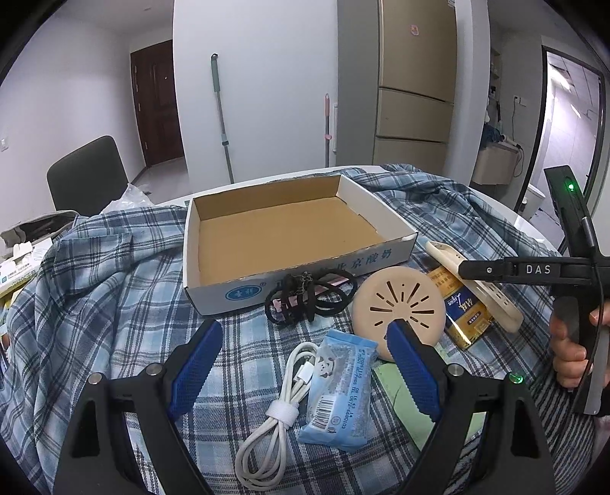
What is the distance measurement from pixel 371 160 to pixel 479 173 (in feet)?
3.627

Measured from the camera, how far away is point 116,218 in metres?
0.236

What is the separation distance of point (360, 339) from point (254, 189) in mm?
259

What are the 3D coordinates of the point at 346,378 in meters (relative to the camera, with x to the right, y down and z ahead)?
(0.026, 0.074, 0.128)

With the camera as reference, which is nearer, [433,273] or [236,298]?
[236,298]

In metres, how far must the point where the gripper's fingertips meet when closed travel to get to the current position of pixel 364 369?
0.052

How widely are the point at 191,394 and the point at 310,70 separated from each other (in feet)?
4.919

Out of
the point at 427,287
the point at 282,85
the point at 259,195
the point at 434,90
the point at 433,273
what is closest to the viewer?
the point at 427,287

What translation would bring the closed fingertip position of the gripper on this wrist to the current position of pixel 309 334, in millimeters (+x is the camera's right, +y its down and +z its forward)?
(4, 31, 61)

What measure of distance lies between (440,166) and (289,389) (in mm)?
1455

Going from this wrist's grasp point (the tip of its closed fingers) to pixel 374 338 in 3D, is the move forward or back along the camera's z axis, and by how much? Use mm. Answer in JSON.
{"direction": "forward", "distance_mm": 35}

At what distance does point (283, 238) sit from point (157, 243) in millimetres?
164

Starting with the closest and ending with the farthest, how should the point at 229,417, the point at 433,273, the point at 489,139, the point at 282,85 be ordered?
the point at 229,417 → the point at 433,273 → the point at 282,85 → the point at 489,139

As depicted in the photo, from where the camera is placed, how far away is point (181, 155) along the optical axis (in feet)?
10.643

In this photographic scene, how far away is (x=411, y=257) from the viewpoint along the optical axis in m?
0.268

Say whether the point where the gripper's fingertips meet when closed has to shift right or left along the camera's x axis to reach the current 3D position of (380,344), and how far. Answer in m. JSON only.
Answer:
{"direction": "right", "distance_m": 0.058}

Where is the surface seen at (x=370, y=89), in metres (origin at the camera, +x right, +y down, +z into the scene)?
(0.312, -0.796, 0.872)

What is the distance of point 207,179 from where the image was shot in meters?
1.283

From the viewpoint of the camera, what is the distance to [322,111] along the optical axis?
1.231 metres

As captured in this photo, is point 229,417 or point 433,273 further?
point 433,273

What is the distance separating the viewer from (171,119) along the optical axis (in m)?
2.796

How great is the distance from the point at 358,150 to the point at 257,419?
1297mm

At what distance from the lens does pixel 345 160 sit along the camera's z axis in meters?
1.353

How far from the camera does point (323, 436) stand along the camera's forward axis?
0.348 ft

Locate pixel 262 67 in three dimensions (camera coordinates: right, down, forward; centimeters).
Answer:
(-23.1, -104.6, 96.6)

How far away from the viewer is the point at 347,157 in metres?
1.310

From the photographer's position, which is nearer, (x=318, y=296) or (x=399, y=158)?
(x=318, y=296)
